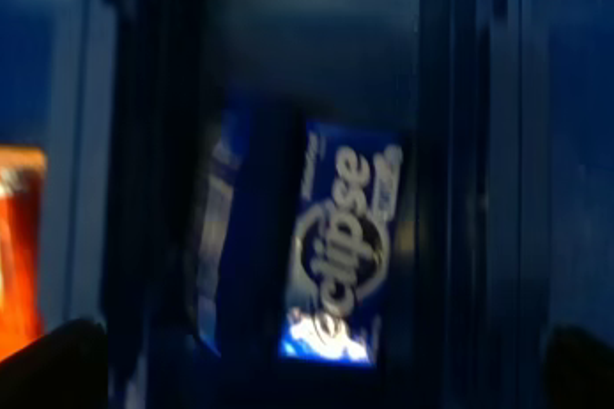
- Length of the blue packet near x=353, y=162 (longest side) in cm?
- 7.5 centimeters
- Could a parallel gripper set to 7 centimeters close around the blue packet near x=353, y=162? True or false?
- True
